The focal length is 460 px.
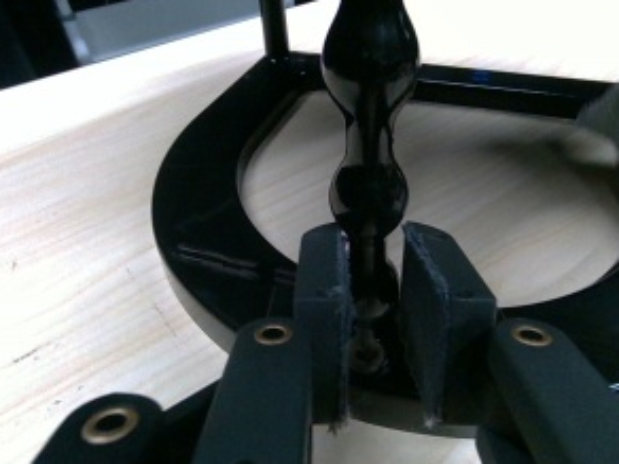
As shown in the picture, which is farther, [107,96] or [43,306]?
[107,96]

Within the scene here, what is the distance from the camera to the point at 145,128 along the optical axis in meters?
0.29

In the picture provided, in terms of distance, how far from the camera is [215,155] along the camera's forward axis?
22.1cm

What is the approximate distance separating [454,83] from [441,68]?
0.87 inches

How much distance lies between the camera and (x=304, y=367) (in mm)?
65

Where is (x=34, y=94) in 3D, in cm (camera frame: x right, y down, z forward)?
(-19.3, -9.7, 33.2)

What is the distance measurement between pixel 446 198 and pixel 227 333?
124 mm

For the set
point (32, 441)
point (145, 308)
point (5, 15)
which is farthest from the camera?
point (5, 15)

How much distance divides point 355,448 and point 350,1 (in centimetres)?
11.7

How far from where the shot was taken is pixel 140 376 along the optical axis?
0.16m

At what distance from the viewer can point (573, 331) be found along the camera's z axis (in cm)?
13.3

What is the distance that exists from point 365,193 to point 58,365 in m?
0.14

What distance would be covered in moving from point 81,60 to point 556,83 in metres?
1.50

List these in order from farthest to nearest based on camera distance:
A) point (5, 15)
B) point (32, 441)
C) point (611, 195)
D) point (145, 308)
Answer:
1. point (5, 15)
2. point (611, 195)
3. point (145, 308)
4. point (32, 441)

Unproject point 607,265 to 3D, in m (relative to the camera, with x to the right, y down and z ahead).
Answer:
(0.120, 0.014, 0.178)

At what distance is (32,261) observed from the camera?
8.10 inches

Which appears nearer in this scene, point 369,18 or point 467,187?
point 369,18

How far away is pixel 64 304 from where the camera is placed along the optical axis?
0.19m

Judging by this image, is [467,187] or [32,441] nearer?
[32,441]

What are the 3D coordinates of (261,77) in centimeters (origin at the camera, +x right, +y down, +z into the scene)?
(-2.9, -9.6, 28.6)

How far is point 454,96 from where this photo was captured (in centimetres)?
28.1

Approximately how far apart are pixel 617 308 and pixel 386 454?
0.09 m

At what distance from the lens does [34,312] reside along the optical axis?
18.4 centimetres
